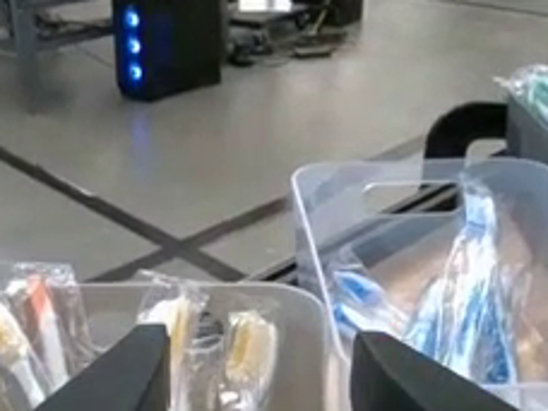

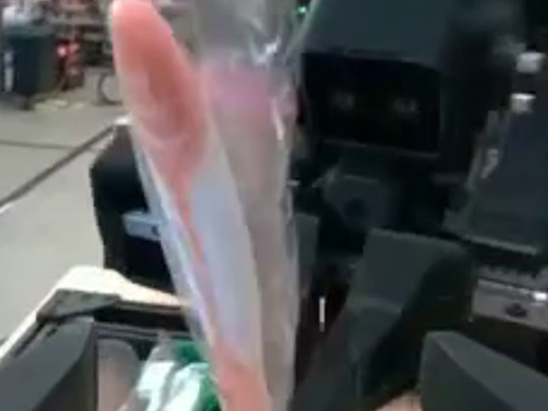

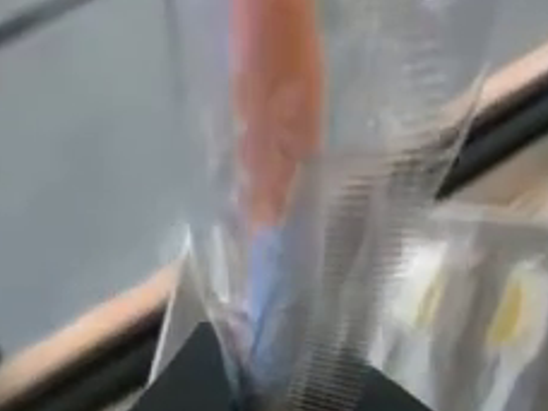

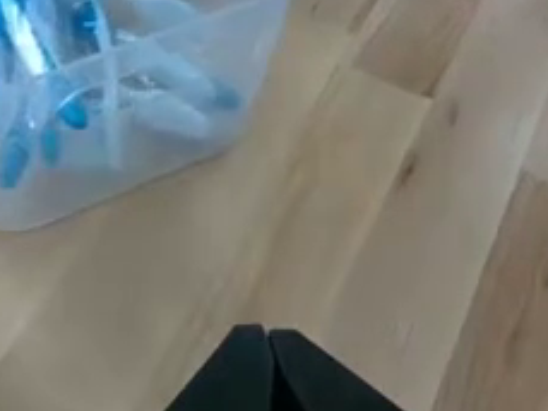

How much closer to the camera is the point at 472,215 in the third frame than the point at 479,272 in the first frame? 13.8 cm
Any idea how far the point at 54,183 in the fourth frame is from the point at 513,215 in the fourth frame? about 17.8 cm
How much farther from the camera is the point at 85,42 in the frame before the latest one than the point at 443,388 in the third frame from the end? 160.2 cm
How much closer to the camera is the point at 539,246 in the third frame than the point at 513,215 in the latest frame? 6.5 cm
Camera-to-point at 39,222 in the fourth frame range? about 28.5 cm
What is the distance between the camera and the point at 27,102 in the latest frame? about 24.0 cm
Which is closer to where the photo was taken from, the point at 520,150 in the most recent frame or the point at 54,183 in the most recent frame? the point at 54,183 in the most recent frame
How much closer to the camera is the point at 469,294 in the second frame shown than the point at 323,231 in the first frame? 20.8 cm
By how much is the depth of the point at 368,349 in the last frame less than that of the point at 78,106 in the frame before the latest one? 131.1 cm
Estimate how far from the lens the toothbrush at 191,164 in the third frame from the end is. about 10.9 cm
